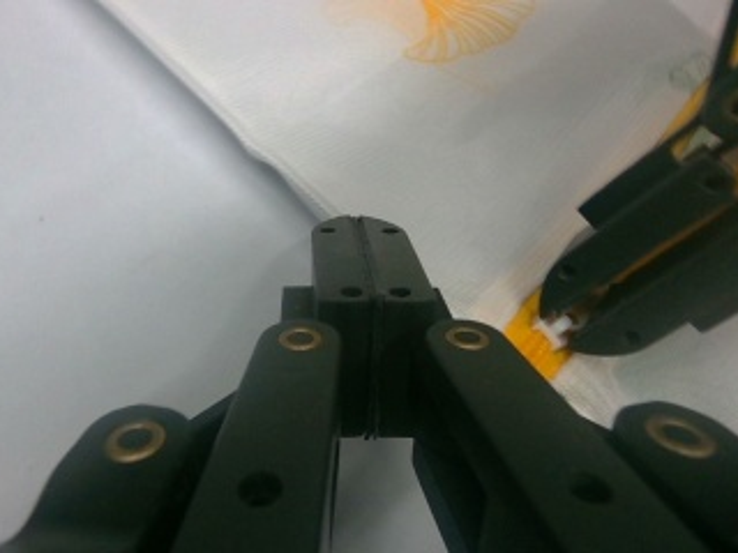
i need the depth for the point at x=639, y=33
I need it in inches. Roughly is fine.

7 inches.

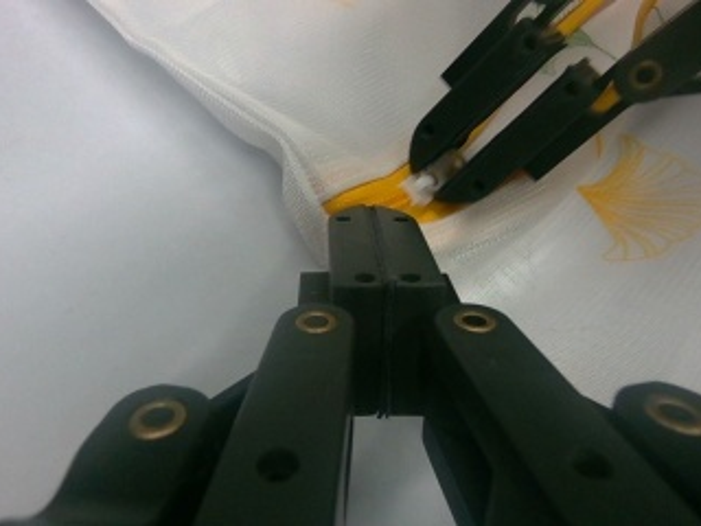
i need the depth for the point at x=623, y=183
I need it in inches. Roughly is fine.

6 inches.

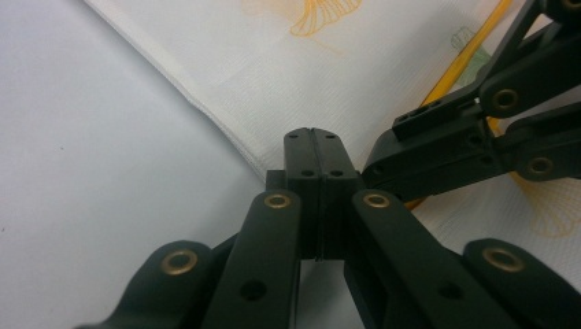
i need the depth for the point at x=210, y=23
I need it in inches. Roughly is fine.

6 inches.

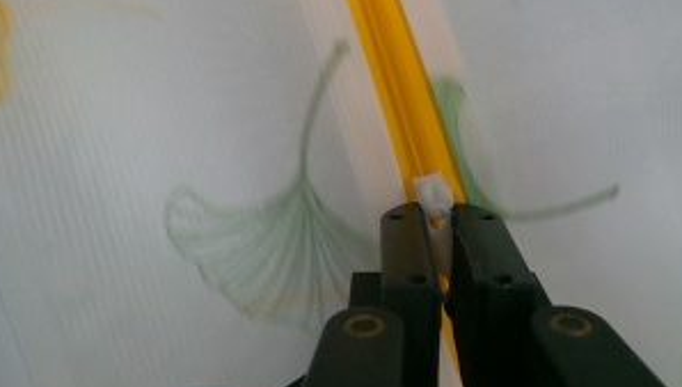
i need the depth for the point at x=591, y=287
I need it in inches. Roughly is fine.

6 inches.

